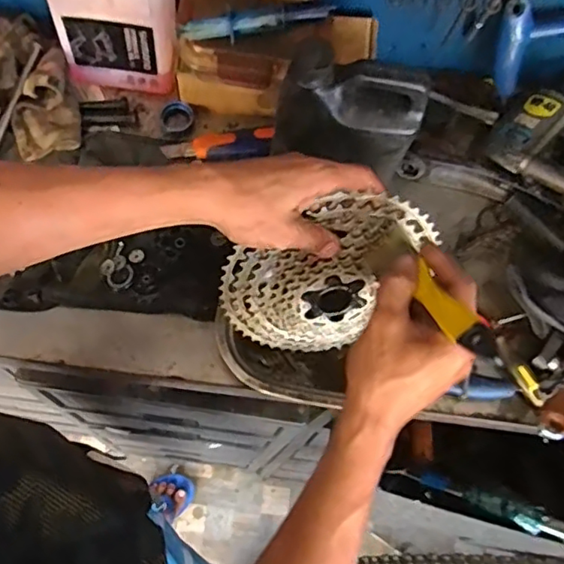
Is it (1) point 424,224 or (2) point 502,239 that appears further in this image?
(2) point 502,239

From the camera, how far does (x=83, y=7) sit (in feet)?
1.93

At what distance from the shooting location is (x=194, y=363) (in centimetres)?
59.5

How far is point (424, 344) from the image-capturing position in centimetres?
41.1

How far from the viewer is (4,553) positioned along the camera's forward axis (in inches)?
11.39

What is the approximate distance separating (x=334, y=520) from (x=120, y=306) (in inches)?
13.10

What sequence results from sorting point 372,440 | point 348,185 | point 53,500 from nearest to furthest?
point 53,500 → point 372,440 → point 348,185

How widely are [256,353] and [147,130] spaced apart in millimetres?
300

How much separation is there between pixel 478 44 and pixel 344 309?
14.70 inches

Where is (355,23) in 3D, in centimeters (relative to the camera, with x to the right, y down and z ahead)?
(7.5, -27.2, 65.7)

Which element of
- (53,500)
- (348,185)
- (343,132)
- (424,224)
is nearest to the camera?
(53,500)

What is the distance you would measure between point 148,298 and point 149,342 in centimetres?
4.7

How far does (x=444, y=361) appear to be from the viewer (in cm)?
40.9

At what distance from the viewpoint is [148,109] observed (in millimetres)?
701

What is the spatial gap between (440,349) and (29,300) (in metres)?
0.42

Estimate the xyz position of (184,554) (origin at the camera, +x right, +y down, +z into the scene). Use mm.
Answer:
(-113, 317, 634)

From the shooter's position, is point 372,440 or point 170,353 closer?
point 372,440

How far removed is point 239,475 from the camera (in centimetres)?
133.1

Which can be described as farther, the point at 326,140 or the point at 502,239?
the point at 502,239

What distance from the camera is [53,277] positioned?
1.992ft

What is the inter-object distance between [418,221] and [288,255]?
0.11 metres

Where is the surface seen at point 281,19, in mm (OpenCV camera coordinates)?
(-4, -245, 575)

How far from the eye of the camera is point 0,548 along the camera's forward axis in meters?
0.29
